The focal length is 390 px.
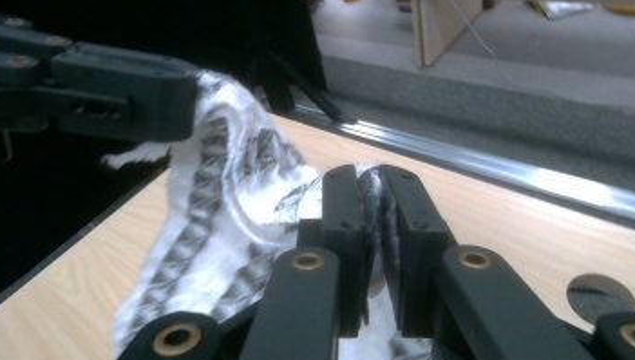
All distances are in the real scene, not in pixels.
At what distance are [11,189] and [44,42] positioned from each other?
1208 millimetres

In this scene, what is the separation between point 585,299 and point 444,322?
33.4 centimetres

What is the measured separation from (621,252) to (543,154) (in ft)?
3.40

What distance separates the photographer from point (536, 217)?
38.6 cm

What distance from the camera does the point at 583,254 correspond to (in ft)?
1.15

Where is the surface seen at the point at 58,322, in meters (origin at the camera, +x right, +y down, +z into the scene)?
(-0.286, 0.158, 0.446)

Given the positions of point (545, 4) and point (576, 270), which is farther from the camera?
point (545, 4)

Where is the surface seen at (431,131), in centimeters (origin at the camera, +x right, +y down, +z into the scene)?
(42.9, -18.4, 146.0)

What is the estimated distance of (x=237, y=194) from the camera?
0.11 meters

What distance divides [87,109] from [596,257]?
401 mm

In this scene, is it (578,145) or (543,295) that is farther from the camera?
(578,145)

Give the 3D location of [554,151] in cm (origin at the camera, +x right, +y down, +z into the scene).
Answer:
(77.4, -9.5, 124.9)

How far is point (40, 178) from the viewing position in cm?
113.1

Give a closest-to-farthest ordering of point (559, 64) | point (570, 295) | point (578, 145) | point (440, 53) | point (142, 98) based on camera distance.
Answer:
point (142, 98) → point (570, 295) → point (578, 145) → point (559, 64) → point (440, 53)

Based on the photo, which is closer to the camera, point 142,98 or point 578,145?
point 142,98

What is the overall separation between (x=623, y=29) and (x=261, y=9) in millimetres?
1503

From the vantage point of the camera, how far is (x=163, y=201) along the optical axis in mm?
548

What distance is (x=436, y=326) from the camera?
0.243 feet

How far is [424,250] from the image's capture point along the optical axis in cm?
7.5

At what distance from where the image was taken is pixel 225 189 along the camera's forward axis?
0.11 metres

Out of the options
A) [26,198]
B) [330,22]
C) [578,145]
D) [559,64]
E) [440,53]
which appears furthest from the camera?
[330,22]

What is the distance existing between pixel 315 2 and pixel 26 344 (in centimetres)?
252.5

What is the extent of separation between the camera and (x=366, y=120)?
1.60 metres
